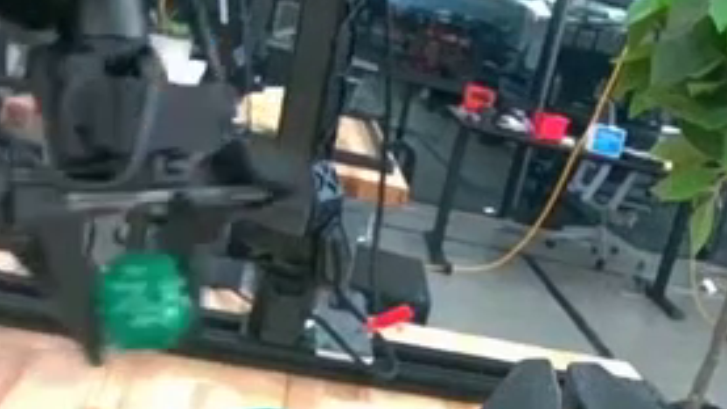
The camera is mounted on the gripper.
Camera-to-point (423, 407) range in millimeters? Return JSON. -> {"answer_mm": 732}
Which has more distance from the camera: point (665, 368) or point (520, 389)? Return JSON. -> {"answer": "point (665, 368)"}
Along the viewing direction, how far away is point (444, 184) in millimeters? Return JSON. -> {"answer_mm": 4680}
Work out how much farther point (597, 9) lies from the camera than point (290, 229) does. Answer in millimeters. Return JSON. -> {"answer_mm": 3551}
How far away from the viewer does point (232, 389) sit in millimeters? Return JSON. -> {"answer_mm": 699}
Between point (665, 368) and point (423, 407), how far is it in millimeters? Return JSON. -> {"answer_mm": 2973}
